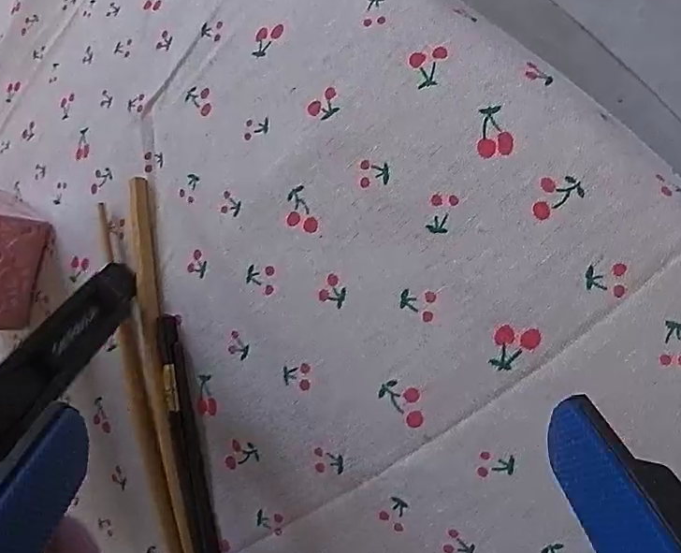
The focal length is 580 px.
Okay, point (168, 174) versus point (489, 514): which one's closer to the camera?

point (489, 514)

Okay, point (521, 87) versus point (314, 249): which one's closer to the camera?

point (521, 87)

Okay, point (308, 481) versus point (160, 288): which one's closer to the camera?

point (308, 481)

Find the depth of point (179, 540). Use centimetres.

23.2

